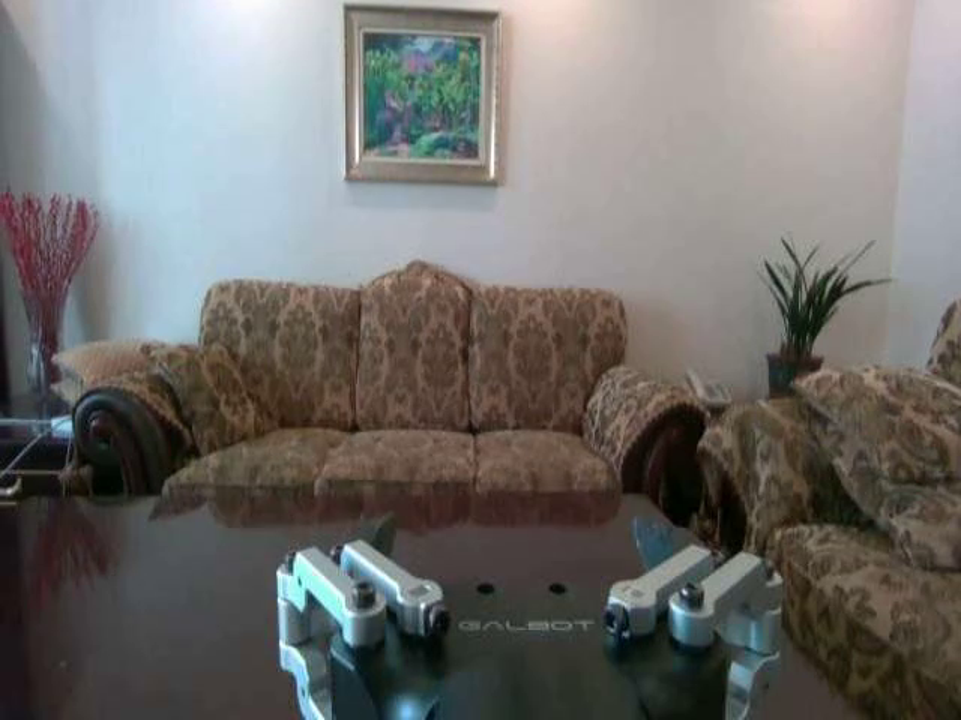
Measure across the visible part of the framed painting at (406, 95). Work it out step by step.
True size ≈ 80.1 cm
Edge pixels: (346, 95), (499, 95)
Apparent size = 499 - 346 = 153 px
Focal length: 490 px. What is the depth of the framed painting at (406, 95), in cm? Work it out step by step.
Distance from the camera = focal length * true size / apparent size = 490 * 80.1 / 153 = 256.5 cm
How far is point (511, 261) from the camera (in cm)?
266.6
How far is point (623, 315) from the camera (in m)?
2.405
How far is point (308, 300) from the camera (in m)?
2.356
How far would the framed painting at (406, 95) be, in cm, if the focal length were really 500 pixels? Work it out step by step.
Distance from the camera = focal length * true size / apparent size = 500 * 80.1 / 153 = 261.8 cm
